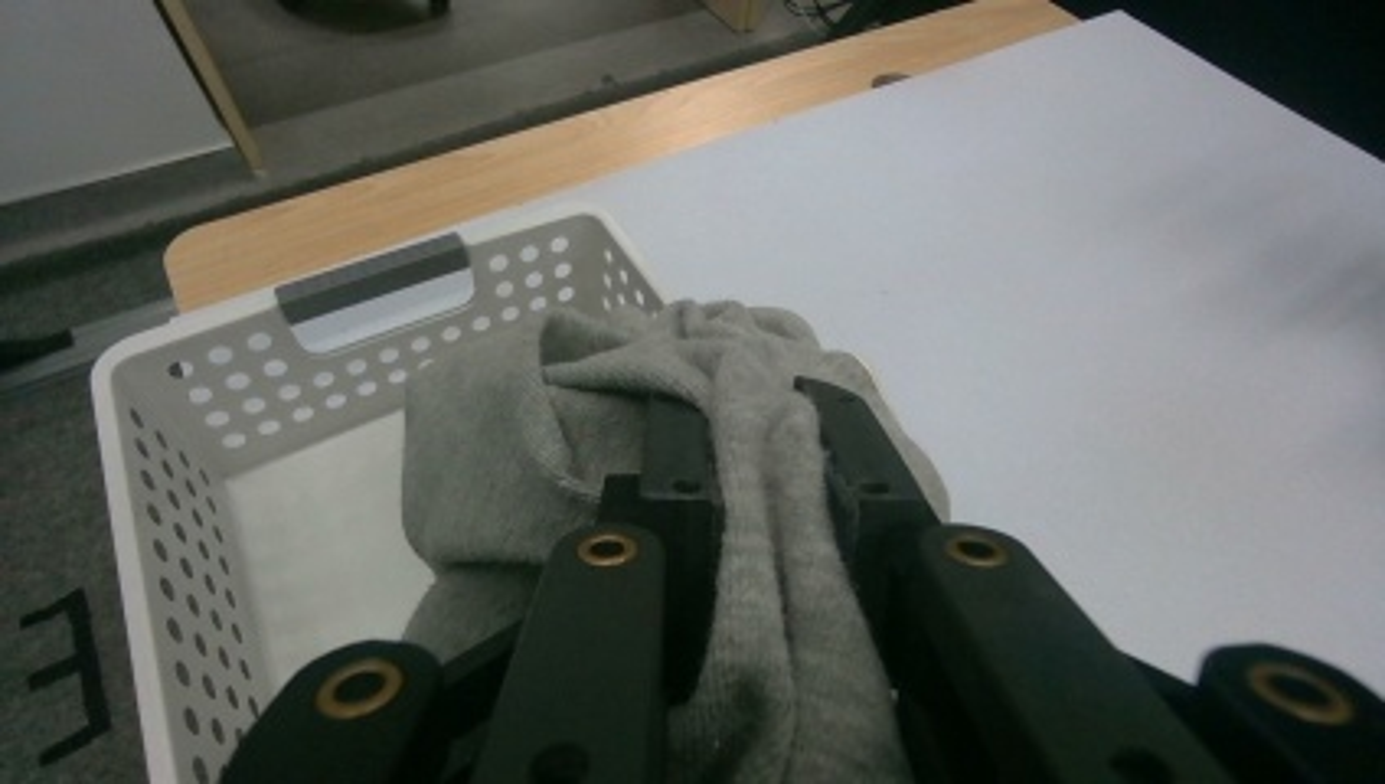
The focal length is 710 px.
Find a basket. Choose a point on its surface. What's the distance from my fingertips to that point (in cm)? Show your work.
Where the fingertips would meet: pixel (752, 439), depth: about 11.4 cm
Basket: pixel (246, 396), depth: about 30.2 cm
Ahead = object depth - fingertip depth = 30.2 - 11.4 = 18.8 cm
Right of the fingertips: about -20.1 cm
Down from the fingertips: about -0.6 cm
Distance = sqrt(ahead^2 + right^2 + down^2) = sqrt(18.8^2 + (-20.1)^2 + (-0.6)^2) = 27.5 cm
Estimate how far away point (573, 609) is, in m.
0.063
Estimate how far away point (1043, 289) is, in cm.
43.9
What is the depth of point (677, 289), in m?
0.420
